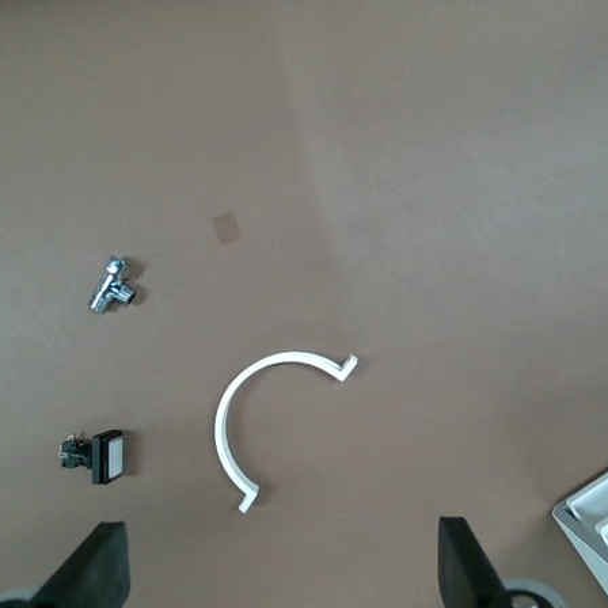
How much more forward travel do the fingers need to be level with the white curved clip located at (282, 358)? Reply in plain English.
Something like 15.2 inches.
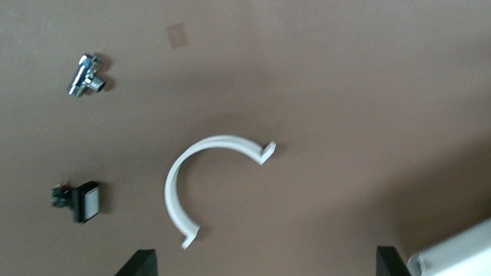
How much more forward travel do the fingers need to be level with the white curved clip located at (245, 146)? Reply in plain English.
Something like 13.3 inches.
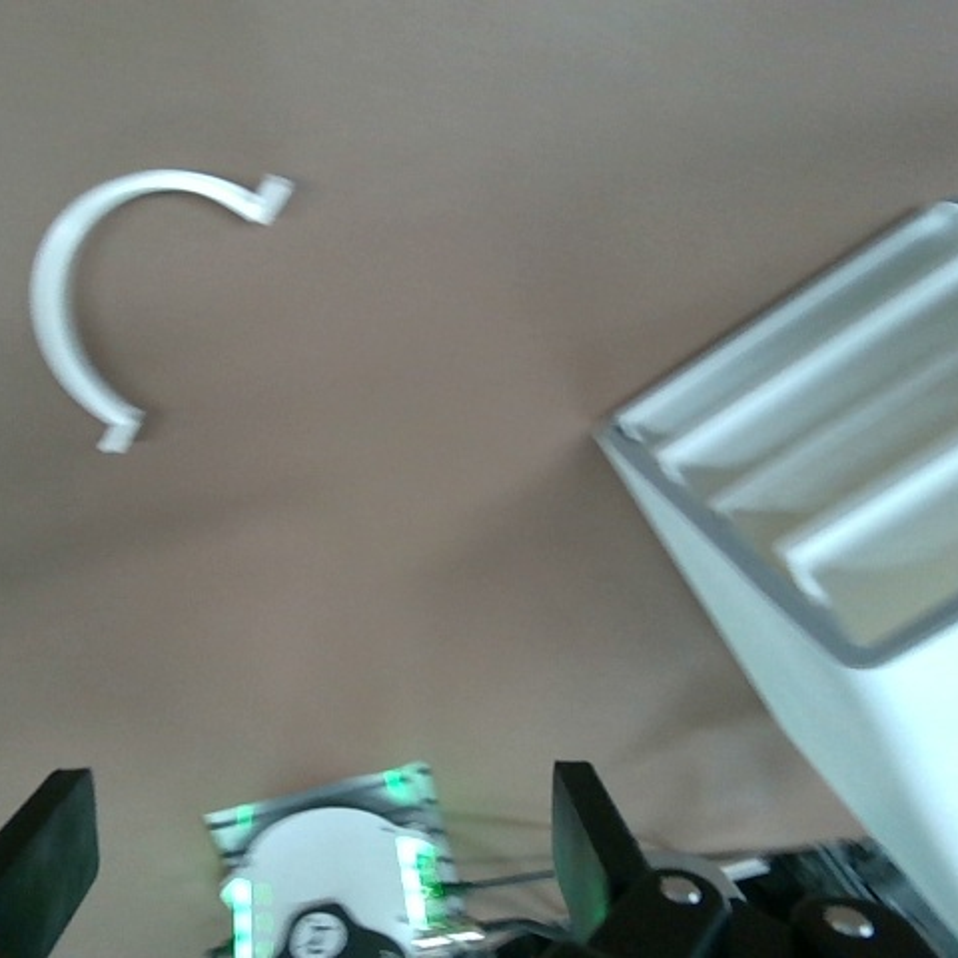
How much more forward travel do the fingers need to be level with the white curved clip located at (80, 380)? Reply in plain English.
Something like 12.5 inches.
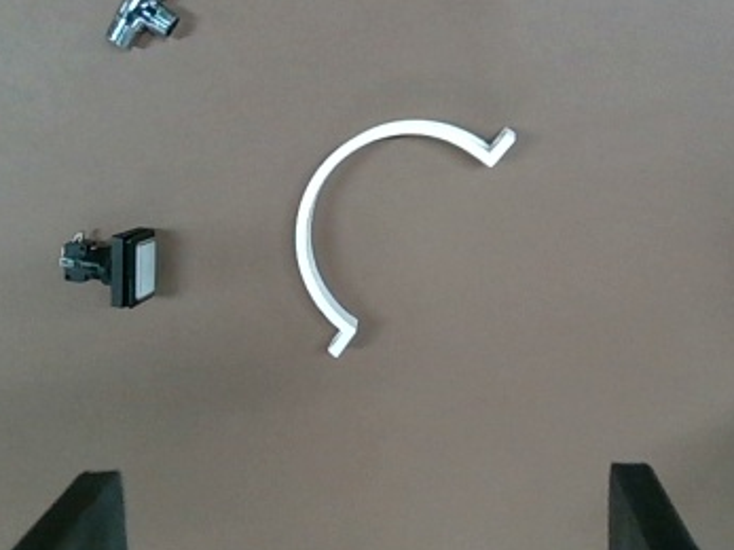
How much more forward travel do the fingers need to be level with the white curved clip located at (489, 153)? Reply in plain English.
Something like 15.6 inches.
